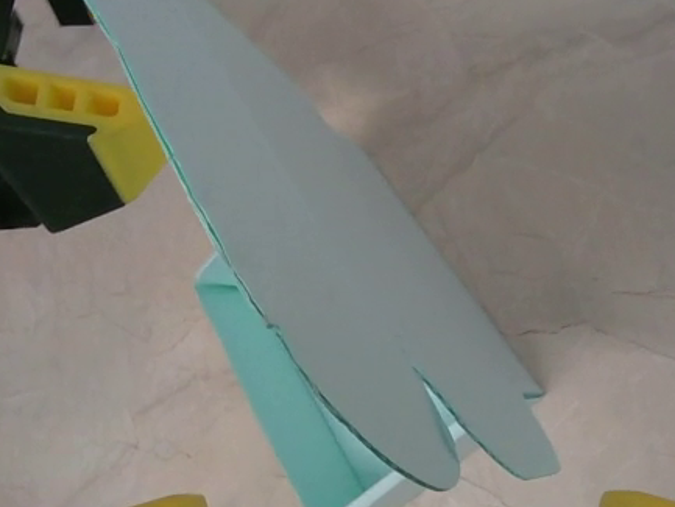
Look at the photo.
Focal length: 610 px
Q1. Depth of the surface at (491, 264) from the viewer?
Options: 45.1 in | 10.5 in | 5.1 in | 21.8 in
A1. 10.5 in

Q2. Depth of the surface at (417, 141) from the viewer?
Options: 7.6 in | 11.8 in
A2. 11.8 in

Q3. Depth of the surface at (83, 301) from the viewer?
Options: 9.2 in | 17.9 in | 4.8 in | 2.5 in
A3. 17.9 in

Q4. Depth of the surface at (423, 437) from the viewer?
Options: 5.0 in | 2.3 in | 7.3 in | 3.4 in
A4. 5.0 in

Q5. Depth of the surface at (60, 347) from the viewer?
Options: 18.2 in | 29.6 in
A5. 18.2 in

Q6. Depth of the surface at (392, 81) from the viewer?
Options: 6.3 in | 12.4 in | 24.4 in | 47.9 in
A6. 12.4 in

